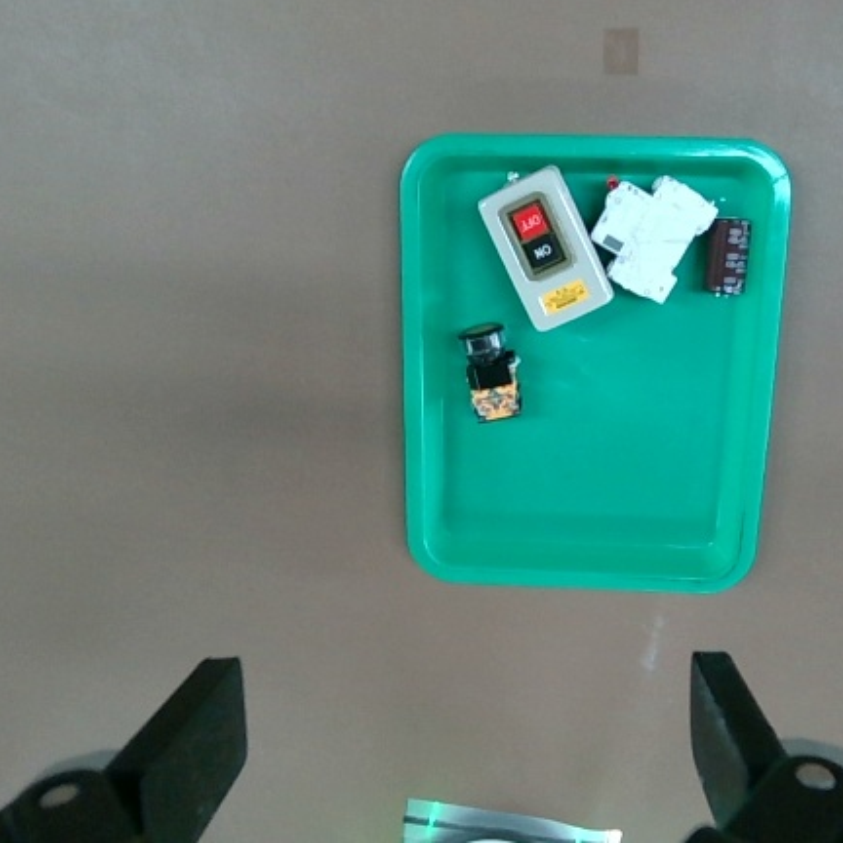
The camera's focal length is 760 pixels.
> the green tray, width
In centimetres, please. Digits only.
26.1
